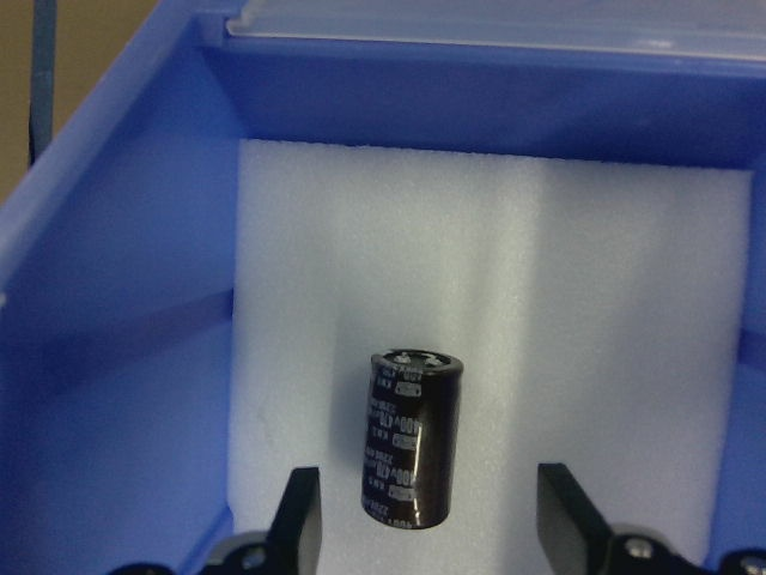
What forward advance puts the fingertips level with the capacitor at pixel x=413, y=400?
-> 0.020 m.
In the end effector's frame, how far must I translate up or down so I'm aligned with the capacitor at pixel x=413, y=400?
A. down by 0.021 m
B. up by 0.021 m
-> B.
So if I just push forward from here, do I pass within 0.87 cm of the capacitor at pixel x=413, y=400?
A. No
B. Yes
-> A.
